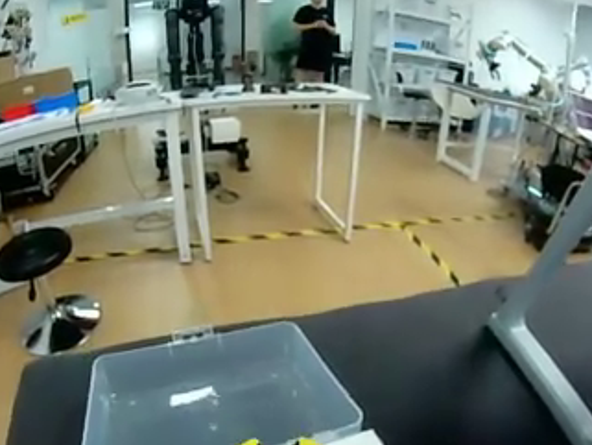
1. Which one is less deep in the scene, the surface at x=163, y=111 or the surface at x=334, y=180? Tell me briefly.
The surface at x=163, y=111, by the look of it.
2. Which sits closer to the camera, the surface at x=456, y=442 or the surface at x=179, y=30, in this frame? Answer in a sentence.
The closer one is the surface at x=456, y=442.
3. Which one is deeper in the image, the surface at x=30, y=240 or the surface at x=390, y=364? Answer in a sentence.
The surface at x=30, y=240 lies farther out.
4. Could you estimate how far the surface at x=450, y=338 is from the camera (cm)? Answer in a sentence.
I'd estimate 30 cm.
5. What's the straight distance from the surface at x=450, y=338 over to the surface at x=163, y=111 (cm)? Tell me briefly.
approx 138 cm
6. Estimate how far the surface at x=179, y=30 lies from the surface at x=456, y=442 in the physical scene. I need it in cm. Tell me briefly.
Around 300 cm, point to point.
